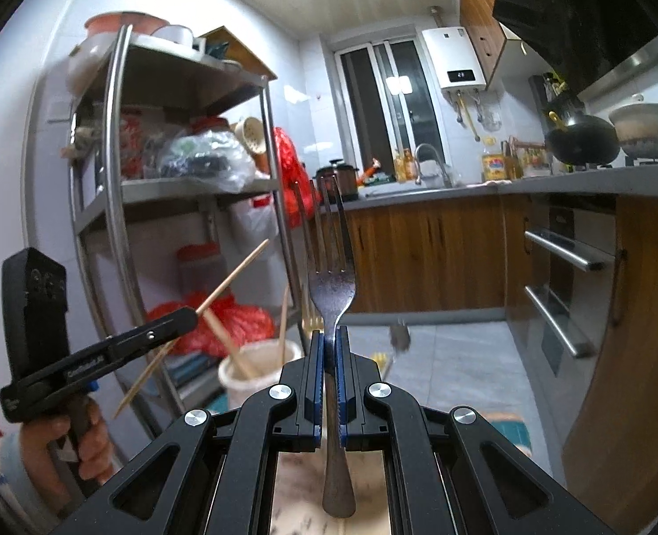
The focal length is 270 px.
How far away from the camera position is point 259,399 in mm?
76

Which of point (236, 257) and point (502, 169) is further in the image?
point (502, 169)

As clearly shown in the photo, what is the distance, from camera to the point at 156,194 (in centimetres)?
43.9

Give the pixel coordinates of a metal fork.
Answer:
[330, 262]

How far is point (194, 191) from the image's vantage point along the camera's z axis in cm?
52.4

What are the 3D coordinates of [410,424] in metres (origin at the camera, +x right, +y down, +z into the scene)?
(0.022, 0.042, 0.062)

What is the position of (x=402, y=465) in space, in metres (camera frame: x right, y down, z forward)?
(0.017, 0.045, 0.048)

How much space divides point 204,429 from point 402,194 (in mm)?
1492

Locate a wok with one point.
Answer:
(584,142)

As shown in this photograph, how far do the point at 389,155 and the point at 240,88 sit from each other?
1.525 m

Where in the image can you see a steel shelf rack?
[122, 191]

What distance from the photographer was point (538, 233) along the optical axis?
0.720 m

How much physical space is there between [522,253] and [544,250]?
0.283 m

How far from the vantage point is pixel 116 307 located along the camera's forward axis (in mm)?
621

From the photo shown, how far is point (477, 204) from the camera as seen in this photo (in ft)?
4.186

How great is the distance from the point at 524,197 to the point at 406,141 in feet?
4.366

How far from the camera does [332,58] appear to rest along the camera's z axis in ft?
6.214

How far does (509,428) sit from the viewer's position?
21.7 centimetres

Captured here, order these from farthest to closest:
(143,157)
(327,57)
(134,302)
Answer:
(327,57)
(143,157)
(134,302)

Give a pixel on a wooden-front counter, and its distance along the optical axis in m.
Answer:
(552, 186), 0.515 m

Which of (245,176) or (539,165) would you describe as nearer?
(245,176)

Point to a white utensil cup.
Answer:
[263, 369]

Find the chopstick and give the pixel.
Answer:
[236,271]
